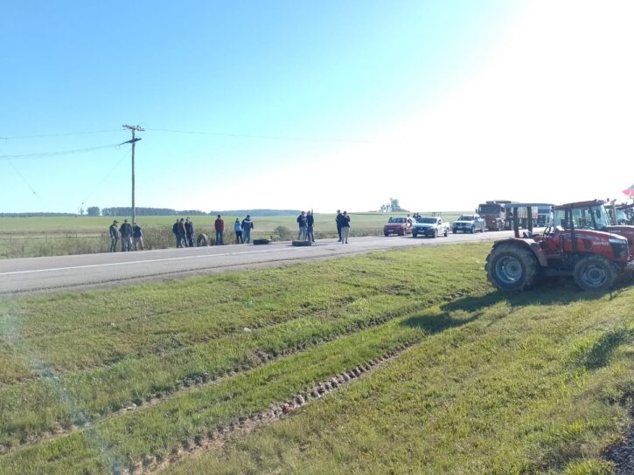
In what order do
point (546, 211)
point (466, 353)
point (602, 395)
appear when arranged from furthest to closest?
point (546, 211) > point (466, 353) > point (602, 395)

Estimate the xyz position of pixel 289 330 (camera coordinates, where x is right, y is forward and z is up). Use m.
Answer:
(-0.58, 10.73, -2.01)

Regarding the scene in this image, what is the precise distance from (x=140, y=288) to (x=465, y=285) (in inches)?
381

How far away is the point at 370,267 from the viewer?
1706 cm

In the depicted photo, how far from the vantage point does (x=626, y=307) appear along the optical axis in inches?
352

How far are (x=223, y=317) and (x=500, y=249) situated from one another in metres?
7.68

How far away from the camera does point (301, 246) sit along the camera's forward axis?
24852mm

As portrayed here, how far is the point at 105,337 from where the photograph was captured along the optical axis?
30.9 feet

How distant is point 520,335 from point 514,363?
5.32ft

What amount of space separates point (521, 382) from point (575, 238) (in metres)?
7.96

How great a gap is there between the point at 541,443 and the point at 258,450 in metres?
3.13

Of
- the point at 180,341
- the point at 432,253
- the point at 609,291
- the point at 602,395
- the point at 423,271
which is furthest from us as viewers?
the point at 432,253

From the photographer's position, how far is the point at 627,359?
18.9ft

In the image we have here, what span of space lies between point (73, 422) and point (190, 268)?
8.79 metres

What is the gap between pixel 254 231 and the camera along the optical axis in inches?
2273

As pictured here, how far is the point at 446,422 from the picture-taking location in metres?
5.45

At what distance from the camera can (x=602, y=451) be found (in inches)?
146

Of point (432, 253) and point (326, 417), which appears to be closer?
point (326, 417)

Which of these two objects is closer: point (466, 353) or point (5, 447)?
point (5, 447)

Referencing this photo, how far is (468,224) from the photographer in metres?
47.7

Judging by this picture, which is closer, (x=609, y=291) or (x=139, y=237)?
(x=609, y=291)

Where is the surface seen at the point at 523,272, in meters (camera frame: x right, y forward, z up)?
(5.39, 12.98, -0.93)

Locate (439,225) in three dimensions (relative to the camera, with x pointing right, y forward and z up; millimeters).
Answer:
(9737, 39596, 925)
